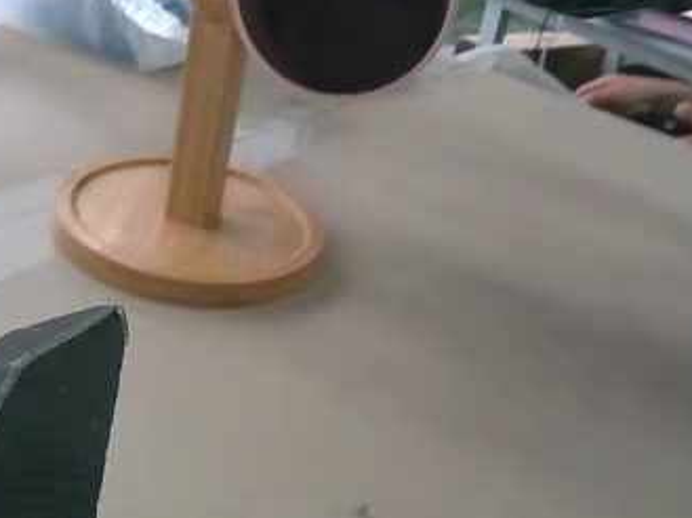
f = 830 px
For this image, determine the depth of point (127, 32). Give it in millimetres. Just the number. 562
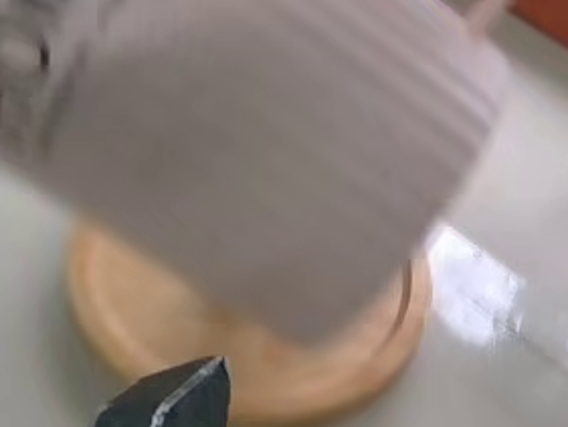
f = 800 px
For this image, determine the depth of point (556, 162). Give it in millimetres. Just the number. 353
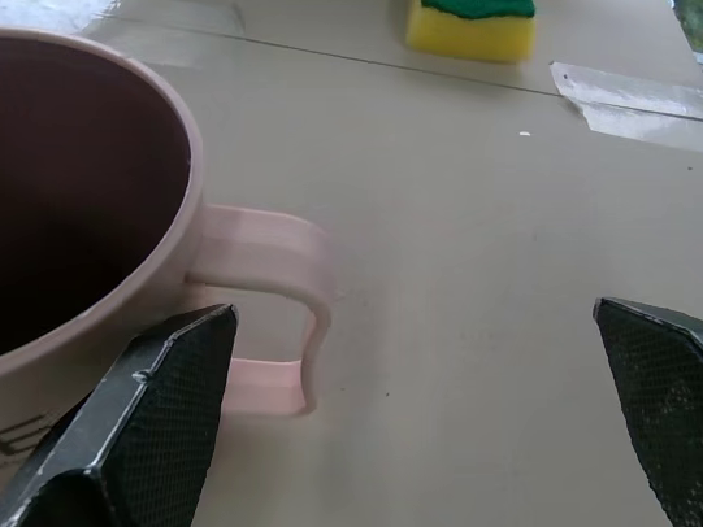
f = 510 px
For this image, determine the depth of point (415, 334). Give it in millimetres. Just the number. 182
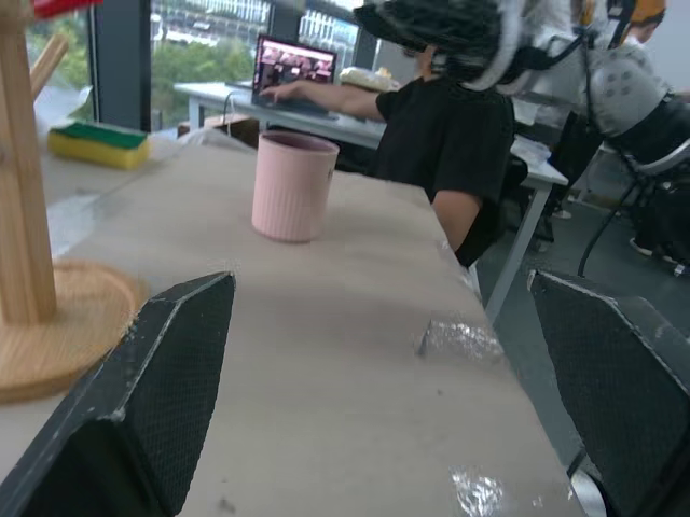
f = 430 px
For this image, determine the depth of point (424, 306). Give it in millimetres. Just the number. 375
